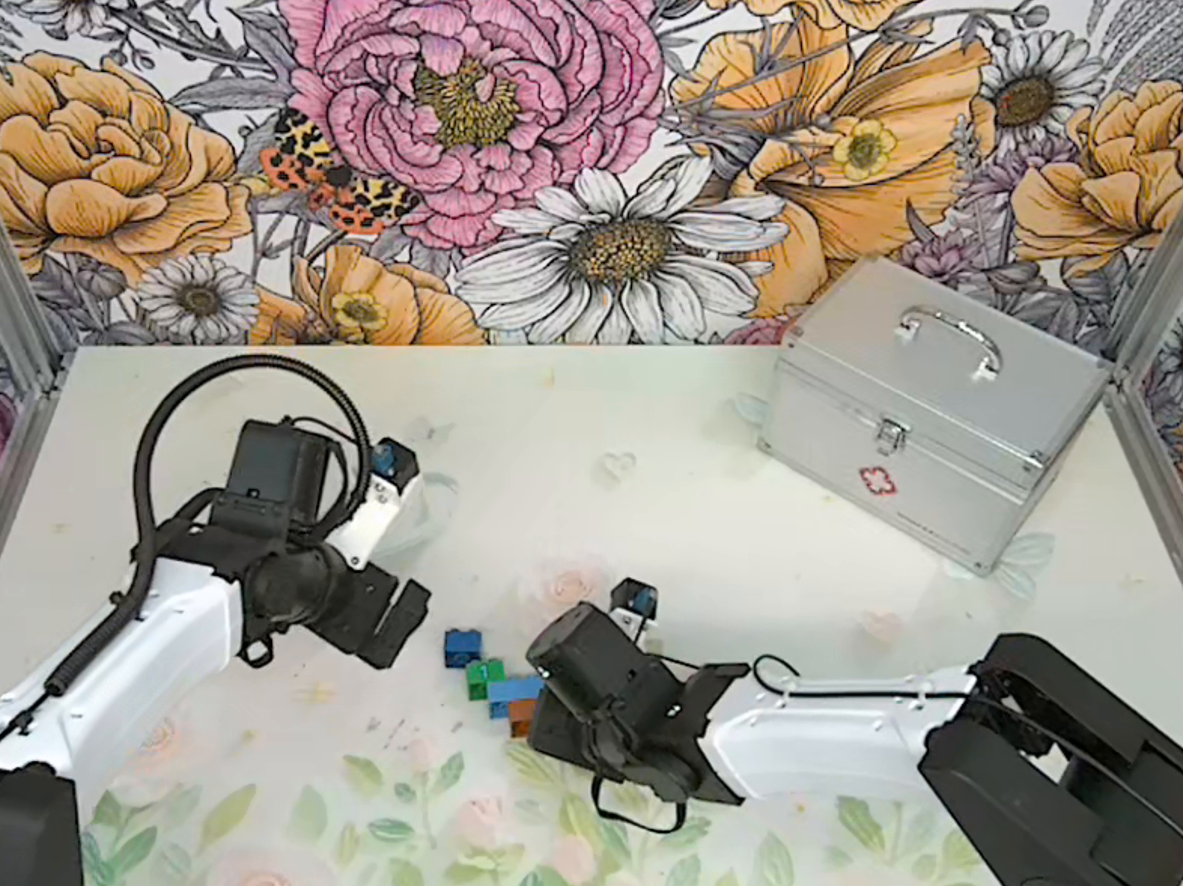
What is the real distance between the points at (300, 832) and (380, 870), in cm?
7.3
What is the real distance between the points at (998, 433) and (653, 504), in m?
0.325
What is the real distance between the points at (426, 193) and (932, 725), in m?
0.752
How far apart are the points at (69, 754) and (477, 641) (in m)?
0.527
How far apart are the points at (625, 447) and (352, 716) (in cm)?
39.3
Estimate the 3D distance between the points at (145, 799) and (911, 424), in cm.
72.0
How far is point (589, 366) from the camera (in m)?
1.270
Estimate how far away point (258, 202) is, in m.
1.127
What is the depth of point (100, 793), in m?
0.515
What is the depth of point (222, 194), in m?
1.114
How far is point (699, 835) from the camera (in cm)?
90.3
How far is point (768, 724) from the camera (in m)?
0.652
